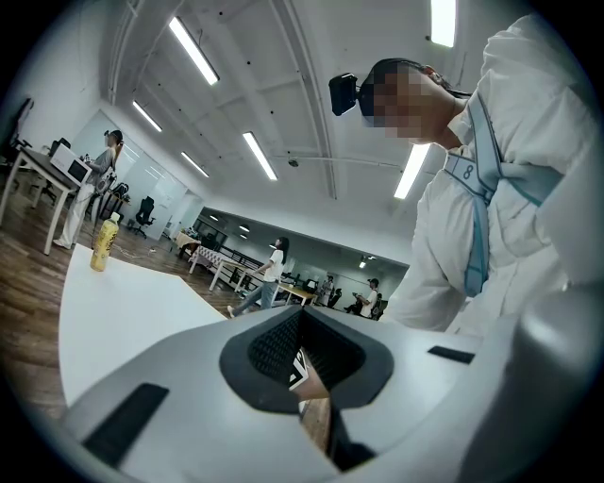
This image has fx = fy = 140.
depth of point [242, 237]	5.77 m
distant one of point [261, 125], point [342, 207]	Point [342, 207]
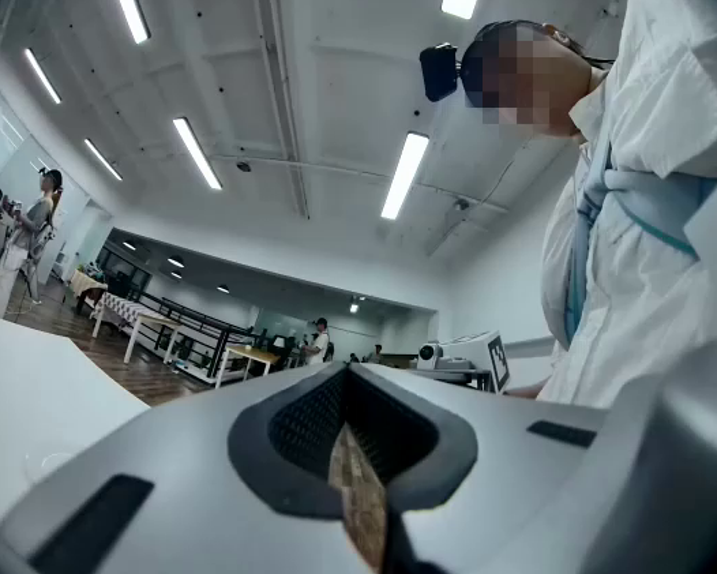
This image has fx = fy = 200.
depth of point [221, 172]	2.84 m
distant one of point [436, 145], point [233, 179]	Point [233, 179]
